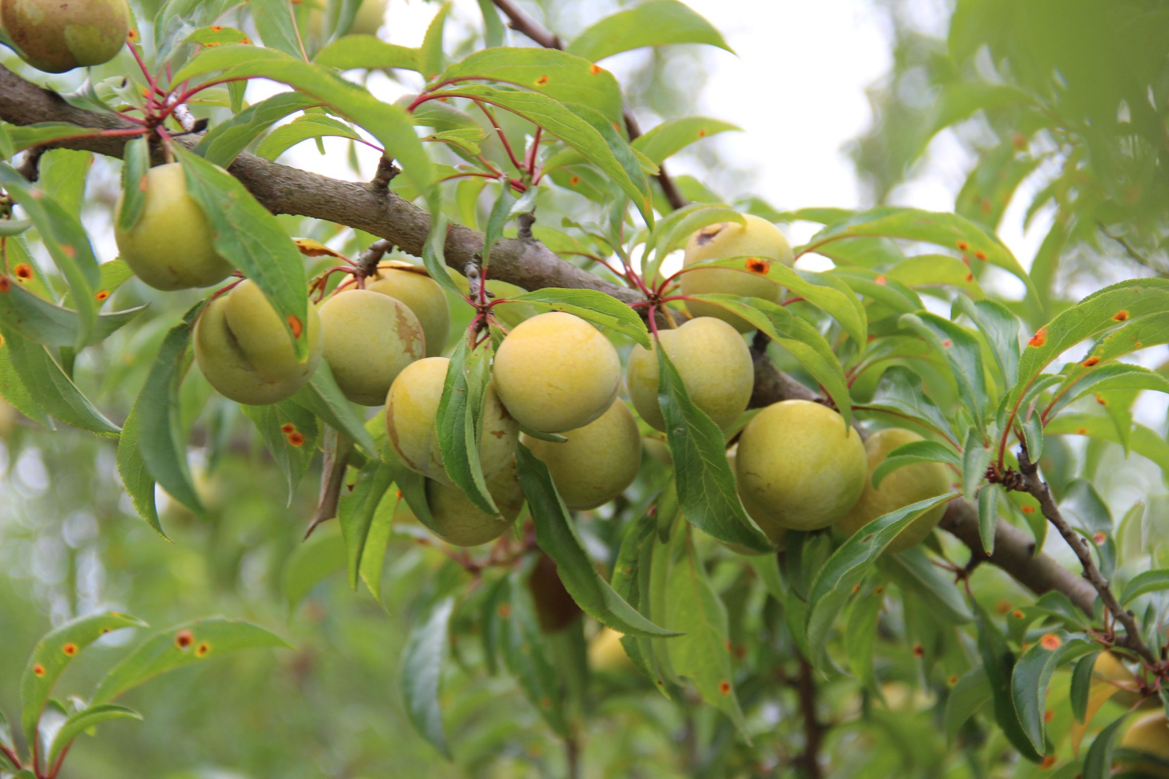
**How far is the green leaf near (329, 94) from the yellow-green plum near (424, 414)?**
Just about 4.0 inches.

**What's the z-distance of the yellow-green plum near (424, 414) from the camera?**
14.4 inches or so.

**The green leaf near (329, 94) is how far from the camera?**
12.7 inches, roughly.

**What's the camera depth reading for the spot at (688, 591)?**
Roughly 18.9 inches from the viewpoint.

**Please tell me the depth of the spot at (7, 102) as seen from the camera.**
About 13.8 inches.

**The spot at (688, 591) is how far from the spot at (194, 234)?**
Roughly 9.9 inches in a straight line.

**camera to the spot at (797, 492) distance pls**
15.9 inches or so.

